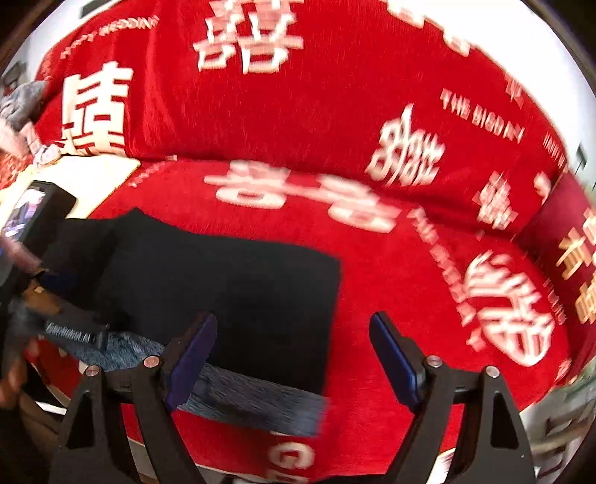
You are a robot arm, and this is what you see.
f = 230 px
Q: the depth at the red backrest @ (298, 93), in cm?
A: approx. 37.7 cm
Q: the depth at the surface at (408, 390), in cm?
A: approx. 6.7 cm
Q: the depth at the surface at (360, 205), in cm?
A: approx. 44.7 cm
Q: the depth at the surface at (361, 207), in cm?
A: approx. 44.1 cm
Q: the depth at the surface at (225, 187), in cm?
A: approx. 41.0 cm
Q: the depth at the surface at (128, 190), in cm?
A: approx. 37.2 cm
